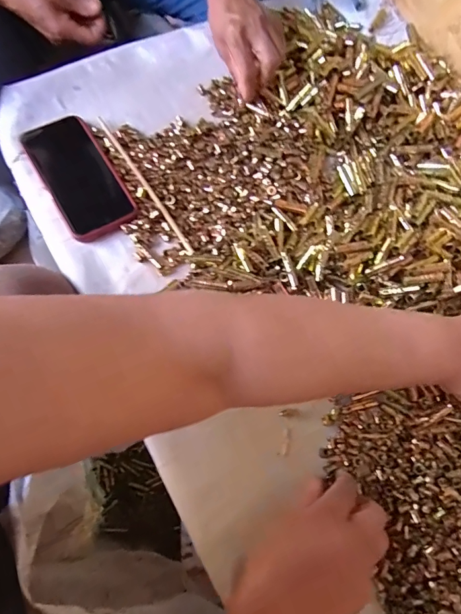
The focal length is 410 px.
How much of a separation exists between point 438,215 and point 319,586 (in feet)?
1.24

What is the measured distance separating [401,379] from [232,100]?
1.315ft

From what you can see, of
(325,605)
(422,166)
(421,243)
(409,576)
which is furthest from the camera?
(422,166)

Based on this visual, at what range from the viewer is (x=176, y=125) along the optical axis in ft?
1.68

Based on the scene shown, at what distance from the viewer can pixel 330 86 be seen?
1.637 feet

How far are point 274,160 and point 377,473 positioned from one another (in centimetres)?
36.5

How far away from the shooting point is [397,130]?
50.2 centimetres

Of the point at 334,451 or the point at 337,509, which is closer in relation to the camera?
the point at 337,509

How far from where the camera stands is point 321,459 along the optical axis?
40.4 cm

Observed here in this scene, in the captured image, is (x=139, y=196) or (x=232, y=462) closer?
(x=232, y=462)

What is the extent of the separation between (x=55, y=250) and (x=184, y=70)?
29.0 centimetres

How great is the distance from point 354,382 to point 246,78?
1.264ft

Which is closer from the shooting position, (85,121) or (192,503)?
(192,503)

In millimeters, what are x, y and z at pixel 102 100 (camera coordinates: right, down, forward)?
(-161, -259, 516)

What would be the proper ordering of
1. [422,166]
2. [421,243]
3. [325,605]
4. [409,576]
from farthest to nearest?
[422,166] > [421,243] > [409,576] > [325,605]

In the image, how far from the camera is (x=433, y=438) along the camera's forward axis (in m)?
0.40

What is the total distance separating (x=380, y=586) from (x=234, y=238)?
0.36 metres

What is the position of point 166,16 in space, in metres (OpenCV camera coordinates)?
(-0.104, -0.467, 0.664)

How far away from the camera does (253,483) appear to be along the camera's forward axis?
395 millimetres

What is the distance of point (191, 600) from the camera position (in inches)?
17.61

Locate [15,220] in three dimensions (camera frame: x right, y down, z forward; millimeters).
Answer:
(-451, -182, 866)

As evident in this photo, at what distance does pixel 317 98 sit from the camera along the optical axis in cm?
50.7

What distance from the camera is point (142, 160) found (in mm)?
494
